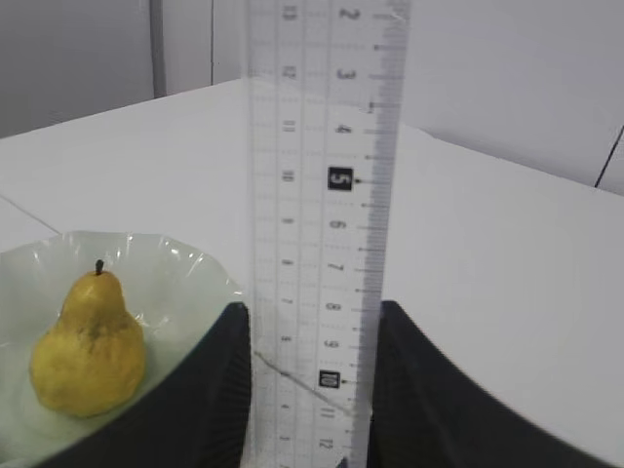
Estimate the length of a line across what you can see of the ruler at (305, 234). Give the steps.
Real size ≈ 2.9 cm
Edges: (253, 234), (386, 234)
Size in the image = 386 - 253 = 133 px
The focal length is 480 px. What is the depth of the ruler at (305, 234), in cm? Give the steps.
Distance = focal length × real size / size in the image = 480 × 2.9 / 133 = 10.5 cm
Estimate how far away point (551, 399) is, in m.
0.37
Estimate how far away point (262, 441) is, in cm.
13.0
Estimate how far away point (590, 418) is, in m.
0.35
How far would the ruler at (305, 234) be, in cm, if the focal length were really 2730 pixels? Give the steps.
Distance = focal length × real size / size in the image = 2730 × 2.9 / 133 = 59.5 cm
